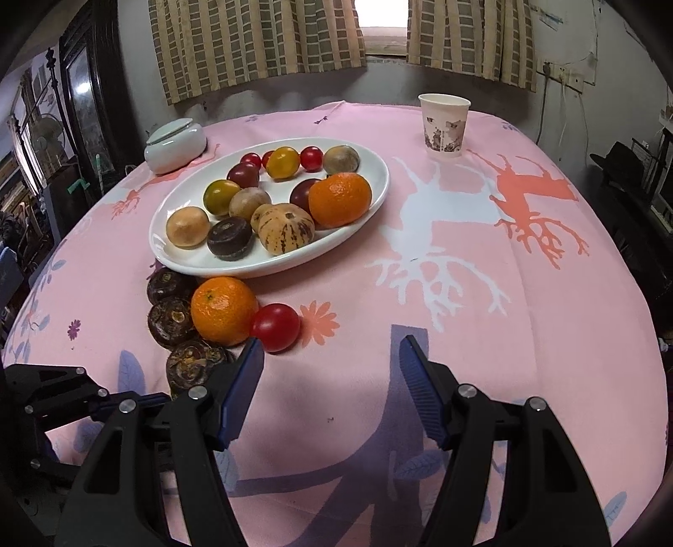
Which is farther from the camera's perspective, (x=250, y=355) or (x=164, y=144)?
(x=164, y=144)

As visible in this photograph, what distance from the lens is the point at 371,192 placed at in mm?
171

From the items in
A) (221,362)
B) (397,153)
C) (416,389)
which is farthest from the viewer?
(397,153)

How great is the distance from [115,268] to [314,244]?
0.877 feet

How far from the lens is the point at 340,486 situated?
10.1cm

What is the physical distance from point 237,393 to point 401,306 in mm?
119

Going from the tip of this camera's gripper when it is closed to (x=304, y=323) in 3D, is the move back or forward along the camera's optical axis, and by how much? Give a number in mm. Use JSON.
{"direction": "forward", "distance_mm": 40}

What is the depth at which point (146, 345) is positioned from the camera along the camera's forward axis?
167 millimetres

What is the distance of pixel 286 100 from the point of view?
886mm

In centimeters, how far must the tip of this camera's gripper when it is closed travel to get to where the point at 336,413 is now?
4.1

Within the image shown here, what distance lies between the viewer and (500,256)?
181mm

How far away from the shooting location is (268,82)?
0.83 meters

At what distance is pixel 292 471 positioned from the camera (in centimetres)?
10.8

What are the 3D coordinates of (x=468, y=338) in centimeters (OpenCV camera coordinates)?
(8.6, 4.0, 14.5)

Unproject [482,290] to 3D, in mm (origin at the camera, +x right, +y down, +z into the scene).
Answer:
(108, 11, 165)

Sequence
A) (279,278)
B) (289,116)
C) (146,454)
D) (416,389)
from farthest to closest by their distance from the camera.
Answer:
(289,116) → (279,278) → (416,389) → (146,454)

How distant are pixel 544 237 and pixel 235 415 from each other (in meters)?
0.27

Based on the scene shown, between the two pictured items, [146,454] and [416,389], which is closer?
[146,454]

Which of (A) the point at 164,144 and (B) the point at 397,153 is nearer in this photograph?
(B) the point at 397,153

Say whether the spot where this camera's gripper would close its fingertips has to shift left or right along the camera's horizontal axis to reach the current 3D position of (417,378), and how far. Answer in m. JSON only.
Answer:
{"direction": "right", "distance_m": 0.033}

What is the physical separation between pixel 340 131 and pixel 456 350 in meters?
0.38

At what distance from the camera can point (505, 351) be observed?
13.3cm

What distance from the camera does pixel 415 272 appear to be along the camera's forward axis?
185mm

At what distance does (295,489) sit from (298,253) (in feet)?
0.47

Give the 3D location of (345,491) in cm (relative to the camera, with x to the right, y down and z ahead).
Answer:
(0.6, 11.1, 9.9)

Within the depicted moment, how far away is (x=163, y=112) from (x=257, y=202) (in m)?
1.37

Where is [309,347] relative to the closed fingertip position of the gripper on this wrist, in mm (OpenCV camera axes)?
(-16, 9, 29)
